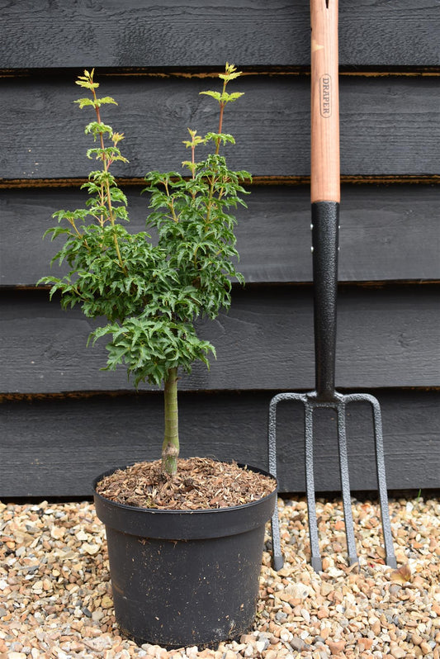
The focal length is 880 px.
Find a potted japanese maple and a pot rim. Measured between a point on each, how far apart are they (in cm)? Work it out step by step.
Potted japanese maple: at (159, 340), depth ≈ 124.9 cm
Pot rim: at (186, 518), depth ≈ 124.9 cm
Difference in the image plane ≈ 25.6 cm
Depth difference = 124.9 − 124.9 = 0.0 cm
Distance = √(difference in the image plane² + depth difference²) = √(25.6² + 0.0²) = 25.6 cm
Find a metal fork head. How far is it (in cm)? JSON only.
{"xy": [339, 408], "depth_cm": 157.6}
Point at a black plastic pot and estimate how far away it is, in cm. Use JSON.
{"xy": [185, 570], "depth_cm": 126.8}
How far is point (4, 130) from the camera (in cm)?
161.5
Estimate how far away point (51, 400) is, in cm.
169.2
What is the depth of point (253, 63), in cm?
161.4
